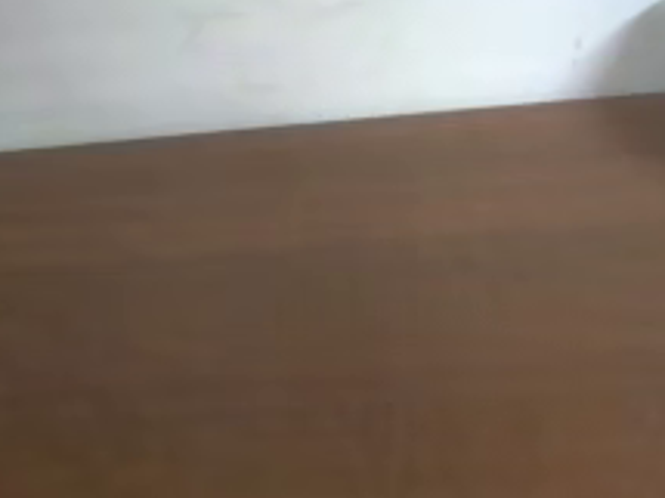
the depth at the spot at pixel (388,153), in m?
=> Around 0.584 m.
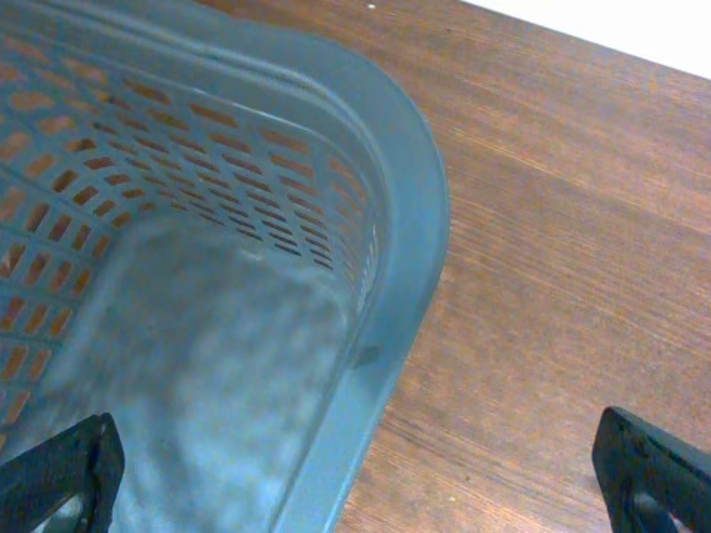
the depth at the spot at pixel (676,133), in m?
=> Around 0.440 m.
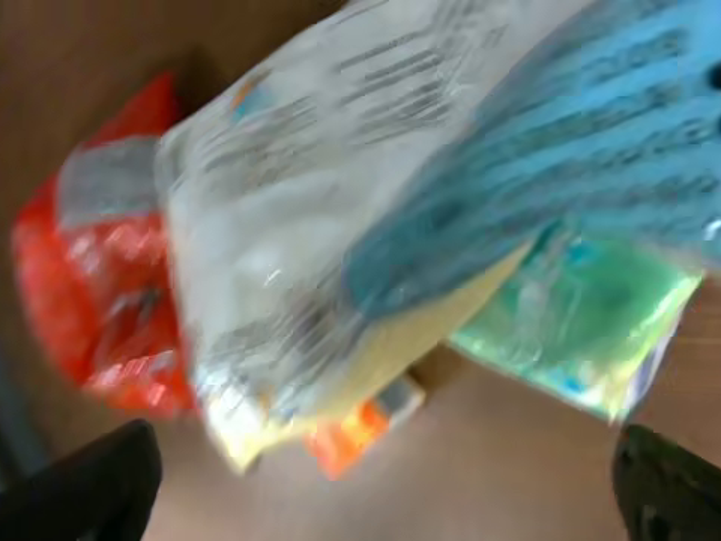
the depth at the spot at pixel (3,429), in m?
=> Around 0.466 m.
